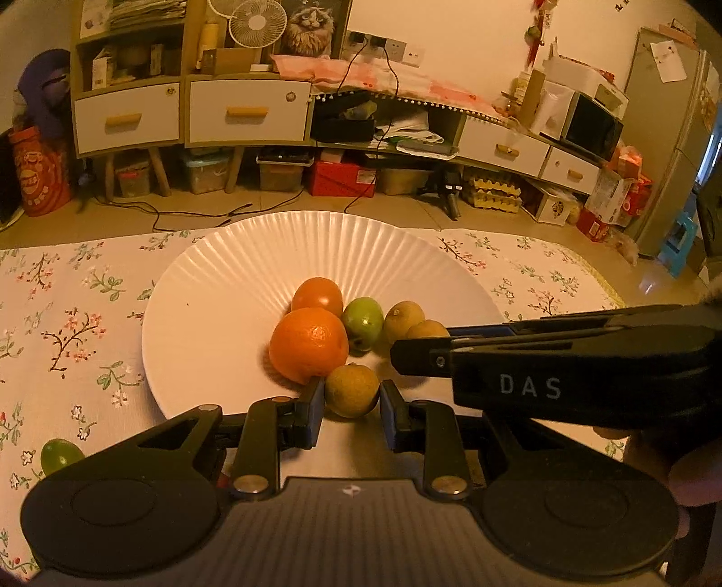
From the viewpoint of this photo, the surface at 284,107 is 85.2 cm away.
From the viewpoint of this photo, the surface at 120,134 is 73.4 cm away.
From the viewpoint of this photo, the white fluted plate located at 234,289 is 20.3 cm away.
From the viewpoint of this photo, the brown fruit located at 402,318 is 19.5 cm away.
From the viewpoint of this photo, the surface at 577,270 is 35.6 cm away.
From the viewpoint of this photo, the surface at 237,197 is 100.9 cm away.
